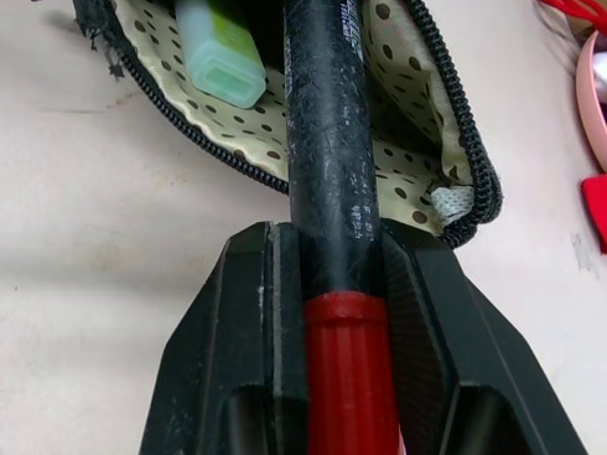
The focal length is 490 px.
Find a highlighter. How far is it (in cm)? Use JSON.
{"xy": [219, 50], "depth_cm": 13.3}
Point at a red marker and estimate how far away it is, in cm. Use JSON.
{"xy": [333, 223], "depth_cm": 9.1}
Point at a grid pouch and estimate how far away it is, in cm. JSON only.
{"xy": [409, 61], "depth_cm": 10.9}
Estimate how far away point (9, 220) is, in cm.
18.2
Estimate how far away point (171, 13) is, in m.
0.151
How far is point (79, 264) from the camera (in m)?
0.190
